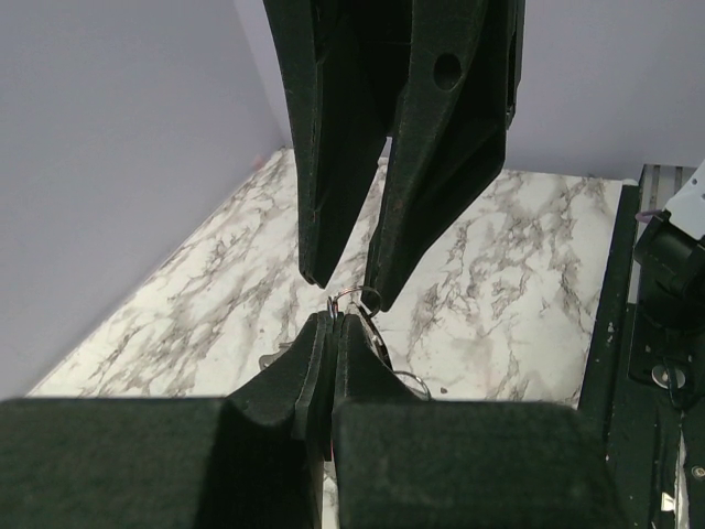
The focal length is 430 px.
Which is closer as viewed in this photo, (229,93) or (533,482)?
(533,482)

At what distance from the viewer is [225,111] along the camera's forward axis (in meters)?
0.866

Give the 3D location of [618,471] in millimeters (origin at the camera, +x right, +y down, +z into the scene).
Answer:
(255, 195, 414)

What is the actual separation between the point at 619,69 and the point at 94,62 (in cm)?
77.2

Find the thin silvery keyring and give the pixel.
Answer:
(358, 295)

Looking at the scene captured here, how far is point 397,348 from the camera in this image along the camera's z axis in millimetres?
563

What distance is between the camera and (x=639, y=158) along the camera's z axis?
695mm

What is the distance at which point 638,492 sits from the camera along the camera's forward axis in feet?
1.308

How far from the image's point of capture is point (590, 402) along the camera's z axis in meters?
0.465

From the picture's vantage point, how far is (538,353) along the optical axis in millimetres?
516

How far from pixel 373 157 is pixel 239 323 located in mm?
525

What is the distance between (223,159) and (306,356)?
867mm

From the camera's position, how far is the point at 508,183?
751 mm

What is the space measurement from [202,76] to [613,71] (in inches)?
27.18

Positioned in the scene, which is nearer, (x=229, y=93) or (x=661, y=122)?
(x=661, y=122)

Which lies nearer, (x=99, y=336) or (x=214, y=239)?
(x=99, y=336)

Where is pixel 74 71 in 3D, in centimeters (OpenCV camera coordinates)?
(-40.7, -28.7, 61.6)

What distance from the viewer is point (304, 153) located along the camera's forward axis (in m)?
0.149
